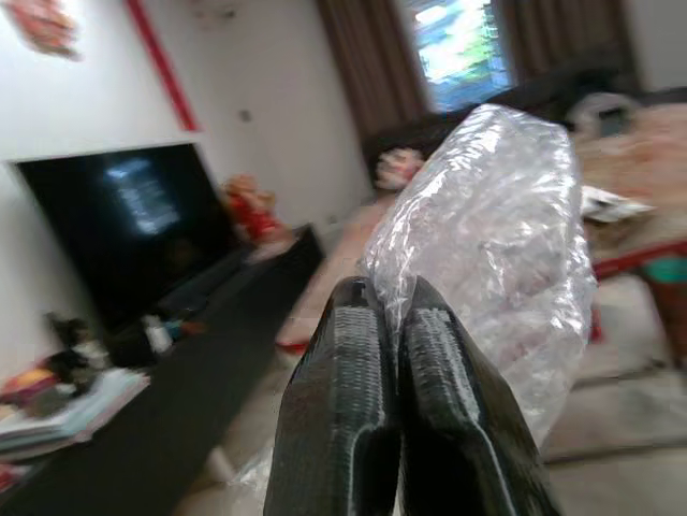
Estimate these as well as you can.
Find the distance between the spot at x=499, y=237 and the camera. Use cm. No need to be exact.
12 centimeters

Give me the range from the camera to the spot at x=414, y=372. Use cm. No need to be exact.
6 centimeters

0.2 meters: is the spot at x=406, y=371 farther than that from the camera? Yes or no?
No

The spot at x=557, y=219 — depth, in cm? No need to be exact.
12 centimeters

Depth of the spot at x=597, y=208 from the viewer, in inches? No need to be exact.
20 inches

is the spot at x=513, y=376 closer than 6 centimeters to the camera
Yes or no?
No

